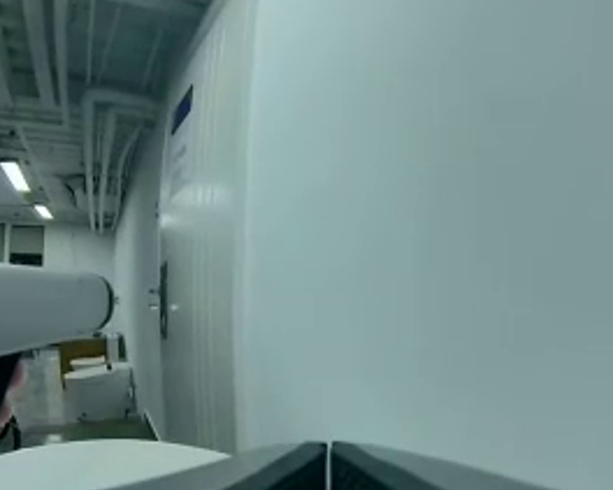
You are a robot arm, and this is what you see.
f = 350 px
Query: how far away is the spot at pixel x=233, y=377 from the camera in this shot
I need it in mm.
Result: Approximately 736 mm
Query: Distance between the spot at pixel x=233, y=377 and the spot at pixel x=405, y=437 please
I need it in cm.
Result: Approximately 48.1 cm
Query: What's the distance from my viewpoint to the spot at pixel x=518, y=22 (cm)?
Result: Approximately 26.1 cm
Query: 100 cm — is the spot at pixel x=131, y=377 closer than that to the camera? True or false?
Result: False
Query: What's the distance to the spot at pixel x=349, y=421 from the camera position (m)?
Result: Approximately 0.425 m
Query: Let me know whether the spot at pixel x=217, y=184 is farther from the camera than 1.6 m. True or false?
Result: False
